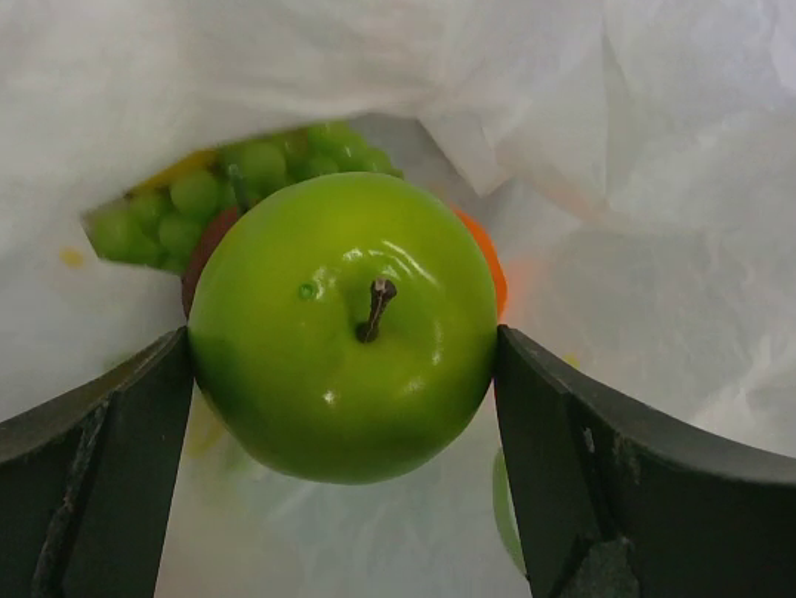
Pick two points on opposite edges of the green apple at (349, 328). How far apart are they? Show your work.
Real size ≈ 6.9 cm
Endpoints: (190, 328), (494, 328)
Size in the image = 494 - 190 = 304 px
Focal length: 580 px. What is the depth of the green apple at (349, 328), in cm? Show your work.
Distance = focal length × real size / size in the image = 580 × 6.9 / 304 = 13.2 cm
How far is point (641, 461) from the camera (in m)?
0.073
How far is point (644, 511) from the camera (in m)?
0.072
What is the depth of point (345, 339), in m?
0.121
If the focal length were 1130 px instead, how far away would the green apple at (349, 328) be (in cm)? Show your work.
Distance = focal length × real size / size in the image = 1130 × 6.9 / 304 = 25.6 cm
